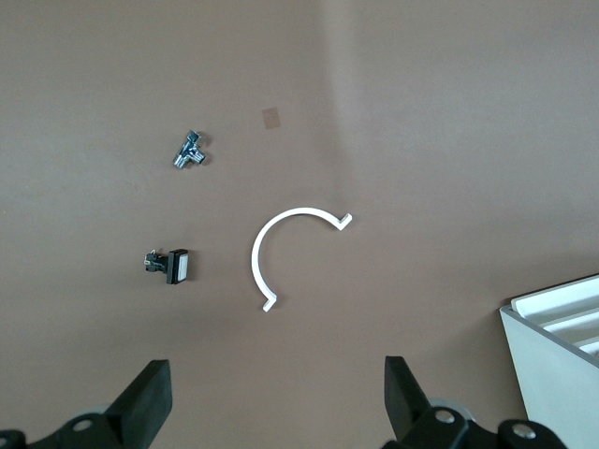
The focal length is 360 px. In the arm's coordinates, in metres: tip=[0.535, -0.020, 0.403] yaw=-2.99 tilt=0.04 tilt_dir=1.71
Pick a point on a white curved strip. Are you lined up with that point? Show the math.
White curved strip: at (302, 210)
Spot straight below the gripper: (296, 235)
Error right in the picture: about 0.011 m
Error up in the picture: about 0.039 m
Picture right, in the arm's axes = (cos(yaw), sin(yaw)) = (cos(-2.99), sin(-2.99)) = (-0.989, -0.151)
Picture up, in the arm's axes = (-sin(yaw), cos(yaw)) = (0.151, -0.989)
Move = error right * picture right + error up * picture up = 0.011 * (-0.989, -0.151) + 0.039 * (0.151, -0.989) = (-0.005, -0.040) m
Target = tip + move = (0.535, -0.020) + (-0.005, -0.040) = (0.530, -0.060) m
Distance to move = sqrt((-0.005)^2 + (-0.040)^2) = 0.040 m
Lined up (within 0.02 m)? 0.040 >= 0.02, so no
